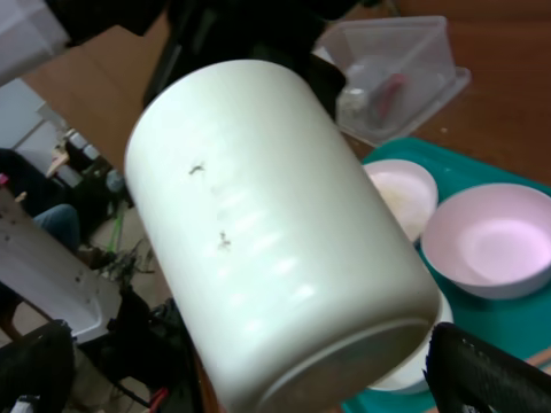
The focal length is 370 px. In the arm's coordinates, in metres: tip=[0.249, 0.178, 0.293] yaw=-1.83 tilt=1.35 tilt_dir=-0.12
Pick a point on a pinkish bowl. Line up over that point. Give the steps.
Pinkish bowl: pixel (495, 242)
Spot straight below the gripper: below the picture
Gap right in the picture ≈ 0.110 m
Gap up in the picture ≈ 0.222 m
Picture right, in the arm's axes = (cos(yaw), sin(yaw)) = (cos(-1.83), sin(-1.83)) = (-0.256, -0.967)
Picture up, in the arm's axes = (-sin(yaw), cos(yaw)) = (0.967, -0.256)
Move = gap right × picture right + gap up × picture up = 0.110 × (-0.256, -0.967) + 0.222 × (0.967, -0.256) = (0.187, -0.163) m
New position = tip + move = (0.249, 0.178) + (0.187, -0.163) = (0.436, 0.015) m
Length of the move = √(0.187² + (-0.163)²) = 0.248 m
Lined up to begin with (within 0.02 m)? 0.248 ≥ 0.02, so no
